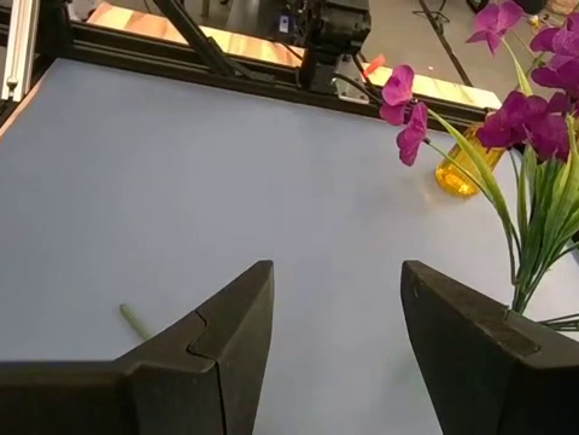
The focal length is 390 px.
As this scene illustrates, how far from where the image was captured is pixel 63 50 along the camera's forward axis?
0.538m

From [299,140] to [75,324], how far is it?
0.346 m

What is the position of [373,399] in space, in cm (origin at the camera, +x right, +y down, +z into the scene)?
(7.0, 15.2, 32.5)

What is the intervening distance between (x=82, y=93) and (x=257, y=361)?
53.5 centimetres

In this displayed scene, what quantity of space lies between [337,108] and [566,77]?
45.4 centimetres

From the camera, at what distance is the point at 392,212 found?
0.485m

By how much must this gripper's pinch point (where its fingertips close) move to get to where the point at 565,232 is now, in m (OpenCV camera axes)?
(0.141, -0.009, 0.105)

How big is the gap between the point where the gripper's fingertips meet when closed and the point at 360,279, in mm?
304

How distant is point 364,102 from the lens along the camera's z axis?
0.616 metres

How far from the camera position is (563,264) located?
49.0 centimetres

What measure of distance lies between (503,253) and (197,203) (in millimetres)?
376

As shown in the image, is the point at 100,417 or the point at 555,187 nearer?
the point at 100,417

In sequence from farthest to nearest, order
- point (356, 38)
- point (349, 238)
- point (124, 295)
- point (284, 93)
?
point (284, 93) > point (356, 38) > point (349, 238) > point (124, 295)

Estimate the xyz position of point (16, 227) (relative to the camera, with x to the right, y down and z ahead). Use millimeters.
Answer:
(-246, 9, 363)

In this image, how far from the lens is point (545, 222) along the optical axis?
0.215m

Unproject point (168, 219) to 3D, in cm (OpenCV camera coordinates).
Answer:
(-12.2, 0.2, 40.5)

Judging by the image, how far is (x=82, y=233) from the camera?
373mm

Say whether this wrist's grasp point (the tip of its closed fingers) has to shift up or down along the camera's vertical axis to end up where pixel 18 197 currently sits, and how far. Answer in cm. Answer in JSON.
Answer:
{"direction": "up", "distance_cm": 3.6}

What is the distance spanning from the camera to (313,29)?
52.3cm

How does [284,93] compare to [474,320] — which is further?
[284,93]

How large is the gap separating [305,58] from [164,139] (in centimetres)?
24.5

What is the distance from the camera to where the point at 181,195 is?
0.431 metres

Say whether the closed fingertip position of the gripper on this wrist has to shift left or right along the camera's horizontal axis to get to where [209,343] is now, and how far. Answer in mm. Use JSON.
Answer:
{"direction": "left", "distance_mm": 29}

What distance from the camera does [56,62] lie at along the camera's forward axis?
0.544 metres

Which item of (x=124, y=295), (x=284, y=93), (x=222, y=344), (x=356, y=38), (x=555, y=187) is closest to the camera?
(x=222, y=344)

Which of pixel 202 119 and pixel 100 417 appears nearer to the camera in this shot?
pixel 100 417

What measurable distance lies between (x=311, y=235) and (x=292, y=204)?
1.86 inches
